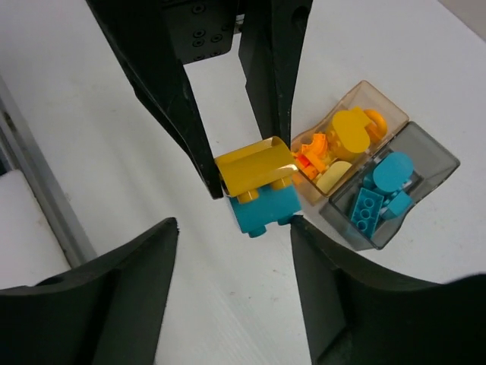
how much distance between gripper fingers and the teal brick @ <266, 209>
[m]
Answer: 0.019 metres
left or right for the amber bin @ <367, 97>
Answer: right
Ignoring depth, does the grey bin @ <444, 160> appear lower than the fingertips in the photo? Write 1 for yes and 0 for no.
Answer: 0
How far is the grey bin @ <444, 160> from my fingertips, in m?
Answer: 0.348 metres
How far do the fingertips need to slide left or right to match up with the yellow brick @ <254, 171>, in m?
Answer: 0.010 metres to the right
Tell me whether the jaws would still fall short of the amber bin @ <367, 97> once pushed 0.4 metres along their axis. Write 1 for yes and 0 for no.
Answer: 0
